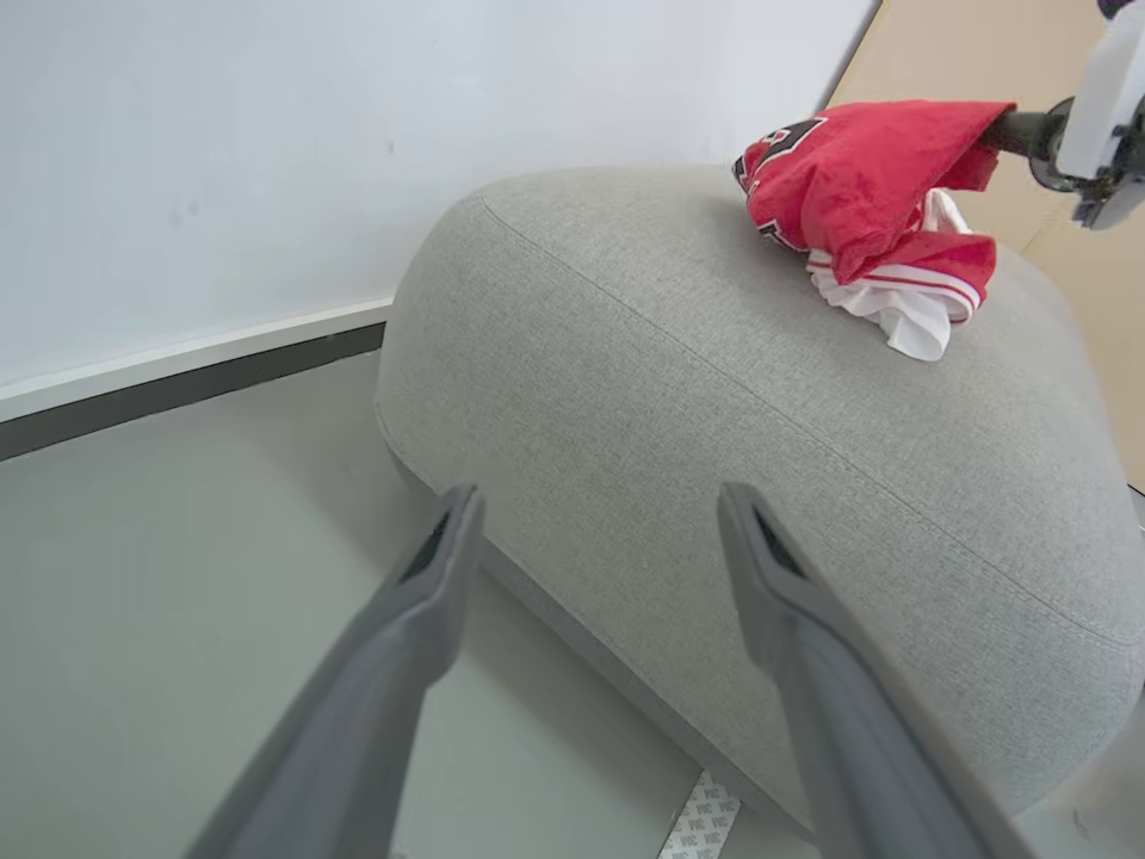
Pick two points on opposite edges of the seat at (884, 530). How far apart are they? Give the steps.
True span: about 50.8 cm
Edge pixels: (497, 182), (1113, 737)
Span in pixels = sqrt((1113 - 497)^2 + (737 - 182)^2) = 829 px
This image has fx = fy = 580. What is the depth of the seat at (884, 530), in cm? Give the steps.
Distance from the camera = focal length * true span / span in pixels = 580 * 50.8 / 829 = 35.5 cm
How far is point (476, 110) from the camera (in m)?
0.64
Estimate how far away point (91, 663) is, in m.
0.39
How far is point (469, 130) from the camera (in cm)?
65.8
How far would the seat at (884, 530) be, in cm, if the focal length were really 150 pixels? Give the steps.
Distance from the camera = focal length * true span / span in pixels = 150 * 50.8 / 829 = 9.2 cm
